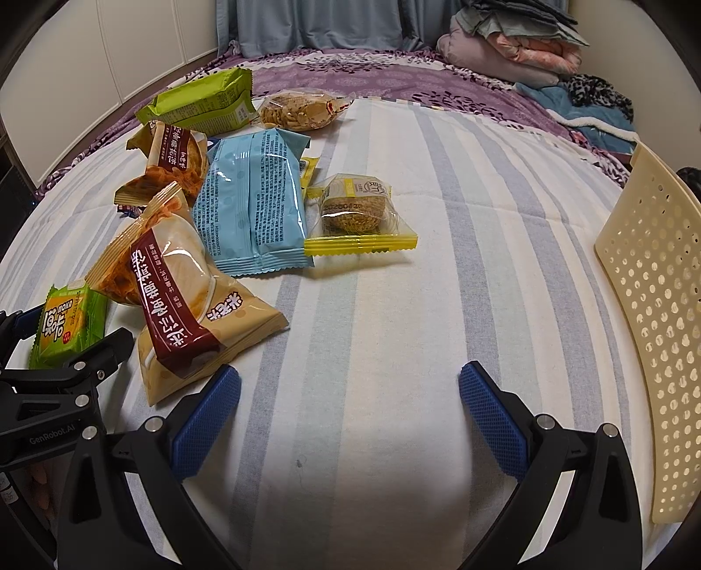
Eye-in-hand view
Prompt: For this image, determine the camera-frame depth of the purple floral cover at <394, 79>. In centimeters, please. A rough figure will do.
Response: 63 cm

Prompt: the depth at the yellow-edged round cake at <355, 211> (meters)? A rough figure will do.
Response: 0.13 m

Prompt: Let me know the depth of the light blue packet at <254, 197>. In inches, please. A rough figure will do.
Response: 6 in

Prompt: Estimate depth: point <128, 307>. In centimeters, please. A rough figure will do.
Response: 13 cm

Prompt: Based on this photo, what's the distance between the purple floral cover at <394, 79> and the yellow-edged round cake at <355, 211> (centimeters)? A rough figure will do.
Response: 78 cm

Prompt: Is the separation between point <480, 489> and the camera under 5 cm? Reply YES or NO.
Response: NO

